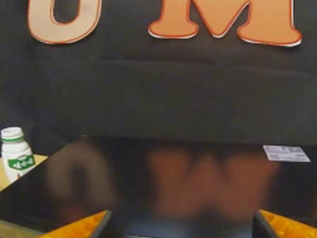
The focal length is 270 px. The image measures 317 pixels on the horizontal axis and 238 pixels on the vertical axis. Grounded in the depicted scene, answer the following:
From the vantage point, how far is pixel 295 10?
44.7 cm

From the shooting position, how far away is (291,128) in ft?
1.738

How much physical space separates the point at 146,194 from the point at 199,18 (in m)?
0.427

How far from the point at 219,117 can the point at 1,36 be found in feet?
2.148

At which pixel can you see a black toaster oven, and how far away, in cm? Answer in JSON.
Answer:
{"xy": [186, 189], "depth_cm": 22.6}

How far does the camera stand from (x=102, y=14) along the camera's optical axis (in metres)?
0.545

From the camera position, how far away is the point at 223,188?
8.92 inches

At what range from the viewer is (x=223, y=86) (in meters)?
0.541

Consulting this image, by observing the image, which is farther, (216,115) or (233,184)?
(216,115)

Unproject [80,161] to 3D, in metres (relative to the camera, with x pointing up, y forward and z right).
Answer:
(-0.054, 0.282, -0.086)

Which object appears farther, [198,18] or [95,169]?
[198,18]

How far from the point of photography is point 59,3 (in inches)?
22.07

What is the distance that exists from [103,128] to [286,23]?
49.6cm

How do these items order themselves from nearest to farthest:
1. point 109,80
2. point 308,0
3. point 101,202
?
point 101,202 → point 308,0 → point 109,80

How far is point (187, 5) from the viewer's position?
1.626ft

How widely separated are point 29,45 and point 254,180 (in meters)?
0.653

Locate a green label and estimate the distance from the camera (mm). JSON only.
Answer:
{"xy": [16, 153], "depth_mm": 390}

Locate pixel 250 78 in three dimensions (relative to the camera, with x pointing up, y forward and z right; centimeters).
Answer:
(9.7, 52.2, 18.8)

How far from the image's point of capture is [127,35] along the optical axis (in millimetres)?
551
